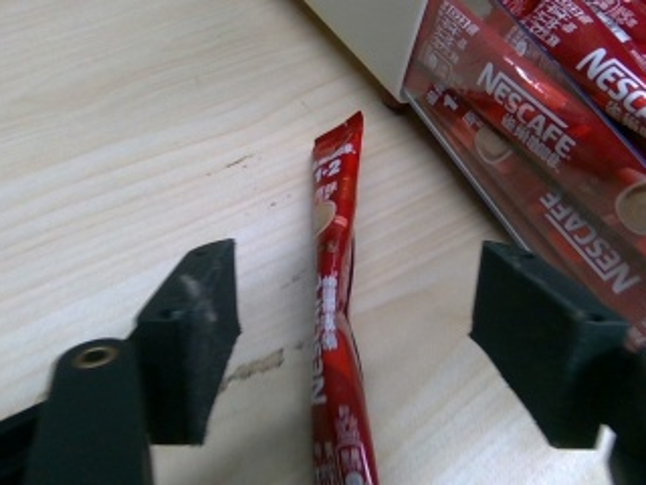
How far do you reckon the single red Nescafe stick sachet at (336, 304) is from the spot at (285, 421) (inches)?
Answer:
1.6 inches
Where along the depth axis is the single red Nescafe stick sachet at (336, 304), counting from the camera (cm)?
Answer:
13.9 centimetres
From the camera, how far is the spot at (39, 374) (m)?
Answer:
0.139 metres
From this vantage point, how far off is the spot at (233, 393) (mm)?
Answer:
142 millimetres
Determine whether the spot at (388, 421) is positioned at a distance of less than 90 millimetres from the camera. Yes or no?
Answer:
no
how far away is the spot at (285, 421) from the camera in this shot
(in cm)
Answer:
13.9 centimetres
